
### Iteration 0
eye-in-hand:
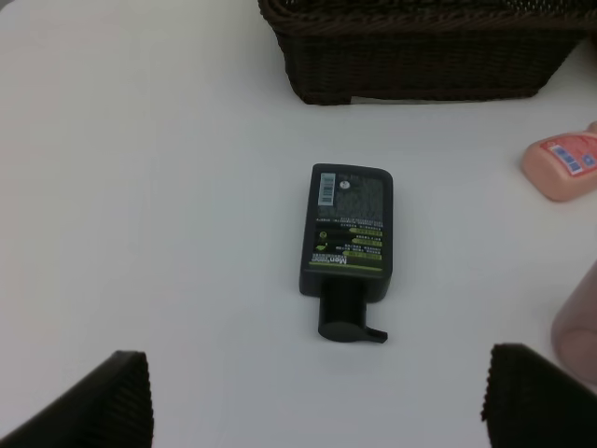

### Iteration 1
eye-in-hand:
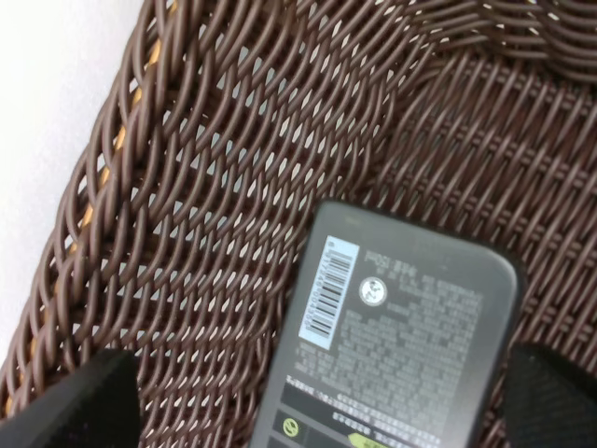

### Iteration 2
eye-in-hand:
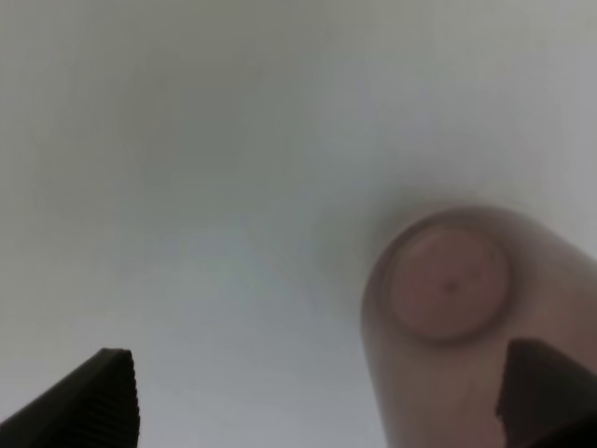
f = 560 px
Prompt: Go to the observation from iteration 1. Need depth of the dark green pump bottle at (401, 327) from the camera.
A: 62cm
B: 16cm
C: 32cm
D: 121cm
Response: B: 16cm

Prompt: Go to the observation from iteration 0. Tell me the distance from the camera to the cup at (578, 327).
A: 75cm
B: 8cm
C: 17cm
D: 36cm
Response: D: 36cm

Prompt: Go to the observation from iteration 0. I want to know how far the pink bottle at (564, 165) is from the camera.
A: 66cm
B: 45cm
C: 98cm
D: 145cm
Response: B: 45cm

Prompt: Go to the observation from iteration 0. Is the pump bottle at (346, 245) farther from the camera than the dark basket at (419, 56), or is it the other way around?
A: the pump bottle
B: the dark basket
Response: B: the dark basket

